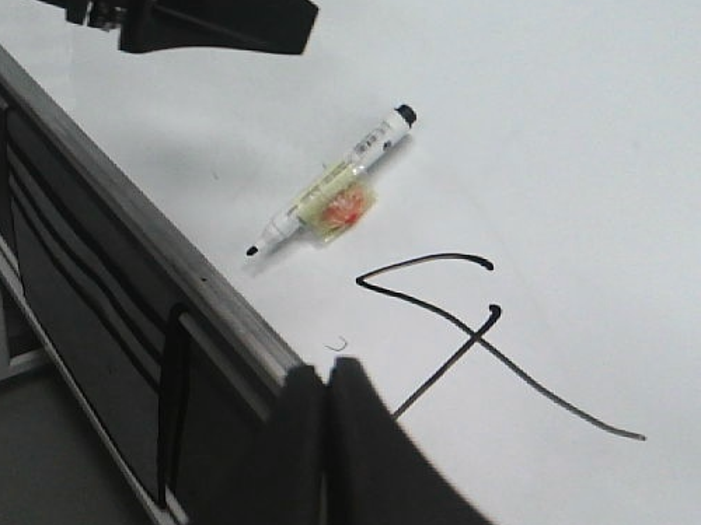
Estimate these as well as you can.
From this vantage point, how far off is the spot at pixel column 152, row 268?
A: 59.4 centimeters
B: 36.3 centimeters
A
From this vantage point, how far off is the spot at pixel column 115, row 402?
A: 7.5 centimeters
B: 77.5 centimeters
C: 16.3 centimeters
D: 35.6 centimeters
B
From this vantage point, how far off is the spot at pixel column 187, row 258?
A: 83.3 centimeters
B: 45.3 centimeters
B
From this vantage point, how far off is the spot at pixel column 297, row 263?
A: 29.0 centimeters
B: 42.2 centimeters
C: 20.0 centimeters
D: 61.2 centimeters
B
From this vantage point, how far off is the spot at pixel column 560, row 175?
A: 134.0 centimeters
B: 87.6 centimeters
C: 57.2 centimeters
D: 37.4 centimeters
D
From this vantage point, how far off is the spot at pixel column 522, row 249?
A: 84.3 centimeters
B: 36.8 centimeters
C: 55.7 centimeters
B
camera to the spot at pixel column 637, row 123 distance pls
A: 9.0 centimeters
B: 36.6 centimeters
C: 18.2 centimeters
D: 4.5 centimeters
B
